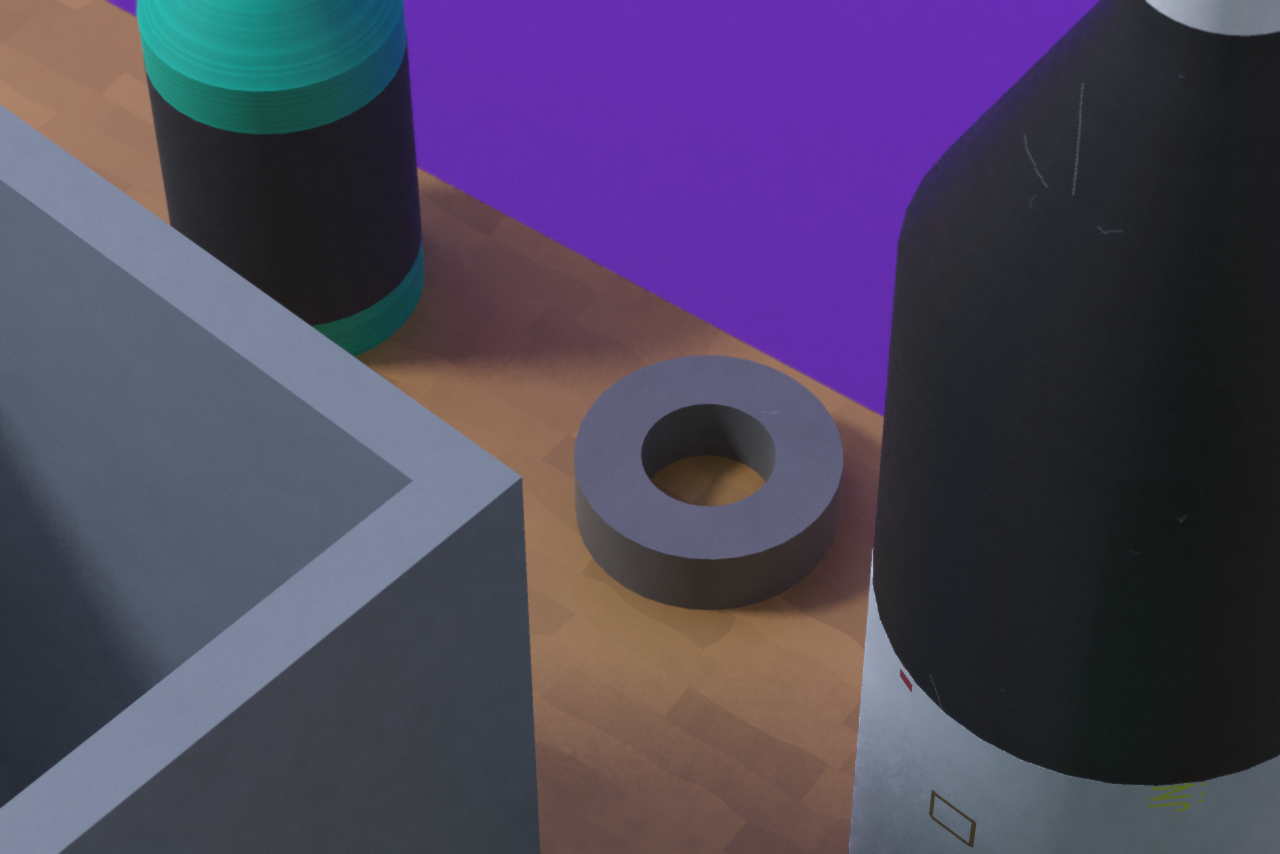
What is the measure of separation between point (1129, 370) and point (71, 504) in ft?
0.724

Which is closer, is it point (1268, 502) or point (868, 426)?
point (1268, 502)

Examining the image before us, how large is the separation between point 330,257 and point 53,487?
18.8cm

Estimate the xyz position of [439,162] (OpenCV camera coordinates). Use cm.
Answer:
(-8.4, -11.0, 134.5)

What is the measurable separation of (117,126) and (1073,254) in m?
0.446

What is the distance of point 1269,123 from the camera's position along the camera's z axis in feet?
1.504

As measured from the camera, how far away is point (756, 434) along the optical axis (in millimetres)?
774

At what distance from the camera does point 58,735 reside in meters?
0.685

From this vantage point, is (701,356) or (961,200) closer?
(961,200)

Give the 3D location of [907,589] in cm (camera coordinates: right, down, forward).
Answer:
(4.5, 2.7, 53.8)

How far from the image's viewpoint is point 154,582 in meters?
0.595

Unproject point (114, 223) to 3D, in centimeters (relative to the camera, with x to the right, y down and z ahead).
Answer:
(-8.7, -3.4, 53.2)

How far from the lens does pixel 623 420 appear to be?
2.527 ft

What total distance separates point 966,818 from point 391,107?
275mm

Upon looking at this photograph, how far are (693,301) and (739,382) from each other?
0.518 metres

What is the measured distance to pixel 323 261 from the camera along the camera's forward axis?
0.781 meters

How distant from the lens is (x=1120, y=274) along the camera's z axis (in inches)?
18.47

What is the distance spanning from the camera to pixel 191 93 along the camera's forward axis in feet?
2.440

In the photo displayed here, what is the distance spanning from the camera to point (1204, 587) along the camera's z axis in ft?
1.627

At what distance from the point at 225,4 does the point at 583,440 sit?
0.434ft
